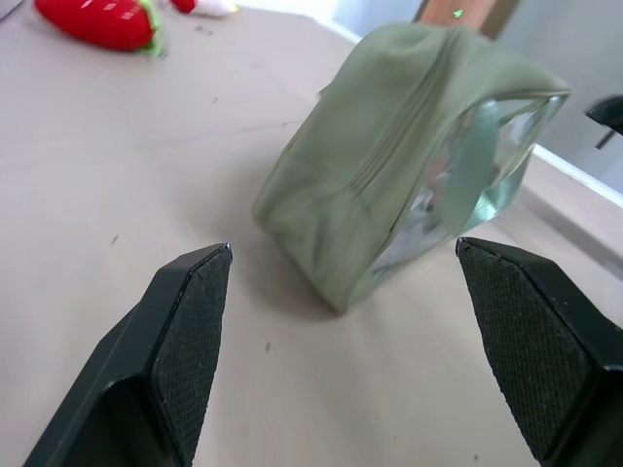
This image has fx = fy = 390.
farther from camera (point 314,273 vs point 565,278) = Point 314,273
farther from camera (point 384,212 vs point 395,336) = Point 395,336
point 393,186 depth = 199 mm
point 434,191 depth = 228 mm
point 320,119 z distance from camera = 217 mm
